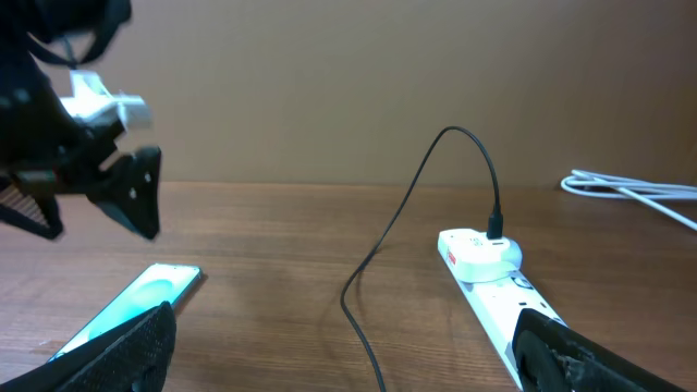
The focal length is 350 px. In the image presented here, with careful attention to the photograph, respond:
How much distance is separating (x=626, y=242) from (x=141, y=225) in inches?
22.14

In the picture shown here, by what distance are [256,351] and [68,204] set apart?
1.631 feet

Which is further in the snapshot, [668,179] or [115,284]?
[668,179]

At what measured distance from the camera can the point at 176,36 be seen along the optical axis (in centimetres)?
56.5

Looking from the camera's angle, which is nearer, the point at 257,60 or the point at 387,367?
the point at 387,367

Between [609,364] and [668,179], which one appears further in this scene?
[668,179]

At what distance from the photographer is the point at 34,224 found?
0.297 meters

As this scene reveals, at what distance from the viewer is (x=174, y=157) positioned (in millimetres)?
660

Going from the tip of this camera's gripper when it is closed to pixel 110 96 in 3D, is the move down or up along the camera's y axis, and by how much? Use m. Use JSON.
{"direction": "up", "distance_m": 0.120}

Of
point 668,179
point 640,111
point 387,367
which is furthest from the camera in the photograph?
point 668,179

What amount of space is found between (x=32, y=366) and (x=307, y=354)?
0.239m

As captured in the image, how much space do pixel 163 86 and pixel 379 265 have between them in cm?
47.9

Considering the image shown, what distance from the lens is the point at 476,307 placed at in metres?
0.346

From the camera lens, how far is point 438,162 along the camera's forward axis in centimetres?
61.8

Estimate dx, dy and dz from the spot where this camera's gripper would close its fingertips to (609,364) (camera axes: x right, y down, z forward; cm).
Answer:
(4.9, -0.4, -3.1)

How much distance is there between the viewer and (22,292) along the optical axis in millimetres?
394

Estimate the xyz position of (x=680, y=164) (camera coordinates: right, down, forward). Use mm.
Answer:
(553, -50, 578)

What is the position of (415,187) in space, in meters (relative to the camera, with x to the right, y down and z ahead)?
(0.124, -0.013, 0.624)

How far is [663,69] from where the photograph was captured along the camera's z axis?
0.520m

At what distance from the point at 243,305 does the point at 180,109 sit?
1.343ft

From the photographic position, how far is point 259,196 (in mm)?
605

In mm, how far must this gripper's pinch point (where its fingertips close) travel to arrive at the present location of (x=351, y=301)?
286

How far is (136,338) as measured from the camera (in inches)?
3.05

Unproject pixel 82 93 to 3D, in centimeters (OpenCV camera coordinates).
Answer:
(-22.0, -8.5, 29.3)

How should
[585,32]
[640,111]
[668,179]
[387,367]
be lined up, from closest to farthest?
1. [387,367]
2. [585,32]
3. [640,111]
4. [668,179]

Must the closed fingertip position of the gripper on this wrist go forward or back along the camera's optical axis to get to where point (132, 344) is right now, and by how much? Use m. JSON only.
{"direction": "back", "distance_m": 0.018}

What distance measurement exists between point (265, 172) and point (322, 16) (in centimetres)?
28.4
